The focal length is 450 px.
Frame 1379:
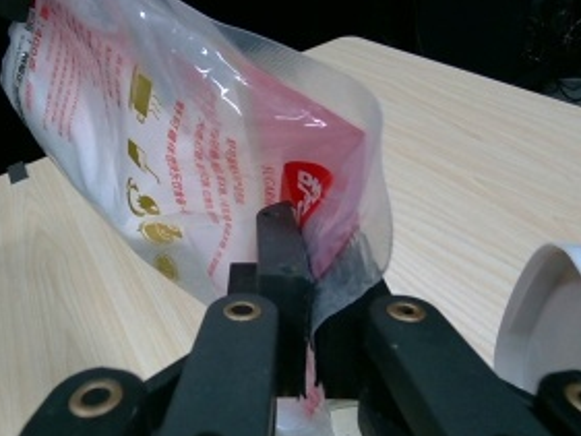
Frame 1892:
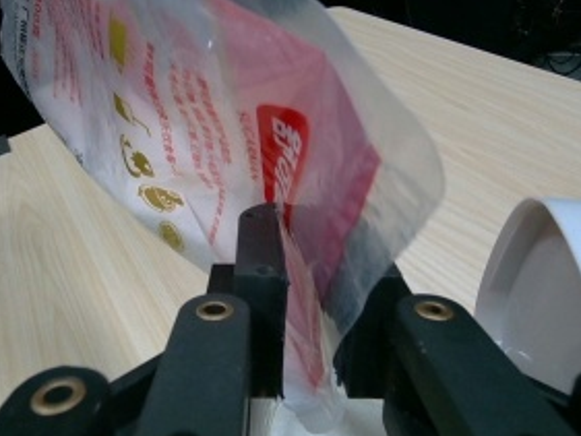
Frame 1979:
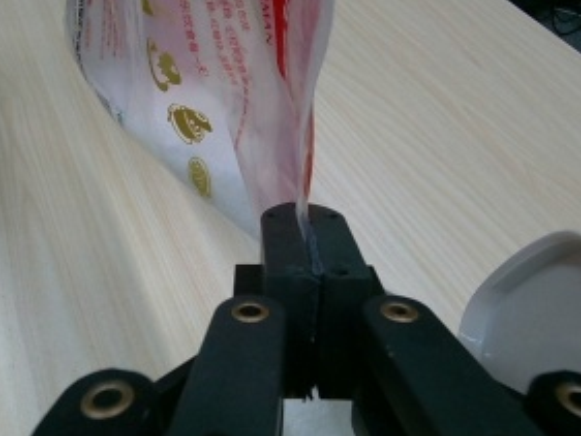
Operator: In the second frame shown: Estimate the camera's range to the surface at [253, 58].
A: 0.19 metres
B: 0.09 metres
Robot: B
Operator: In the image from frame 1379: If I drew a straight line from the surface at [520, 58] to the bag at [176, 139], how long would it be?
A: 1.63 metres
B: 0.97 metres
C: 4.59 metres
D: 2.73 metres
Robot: A
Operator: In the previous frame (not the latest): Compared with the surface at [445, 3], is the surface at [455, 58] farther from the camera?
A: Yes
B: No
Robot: B
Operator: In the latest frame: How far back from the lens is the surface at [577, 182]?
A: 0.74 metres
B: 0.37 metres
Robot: B
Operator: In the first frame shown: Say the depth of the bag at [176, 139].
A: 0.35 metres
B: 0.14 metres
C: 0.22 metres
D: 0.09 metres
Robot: B
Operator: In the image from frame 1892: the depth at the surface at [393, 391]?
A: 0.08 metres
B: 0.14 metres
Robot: A
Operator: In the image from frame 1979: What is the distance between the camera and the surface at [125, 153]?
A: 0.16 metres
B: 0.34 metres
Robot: B
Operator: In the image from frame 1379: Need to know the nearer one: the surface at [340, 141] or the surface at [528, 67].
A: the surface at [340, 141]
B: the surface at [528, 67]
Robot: A
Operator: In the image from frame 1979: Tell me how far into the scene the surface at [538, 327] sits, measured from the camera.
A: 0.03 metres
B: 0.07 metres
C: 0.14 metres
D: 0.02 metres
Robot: C
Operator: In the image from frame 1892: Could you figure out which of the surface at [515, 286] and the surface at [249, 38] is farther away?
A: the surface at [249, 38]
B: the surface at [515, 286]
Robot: B
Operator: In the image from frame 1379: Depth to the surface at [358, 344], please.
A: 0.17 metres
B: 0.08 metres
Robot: B
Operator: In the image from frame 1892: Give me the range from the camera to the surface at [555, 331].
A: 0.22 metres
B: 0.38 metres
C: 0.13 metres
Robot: C
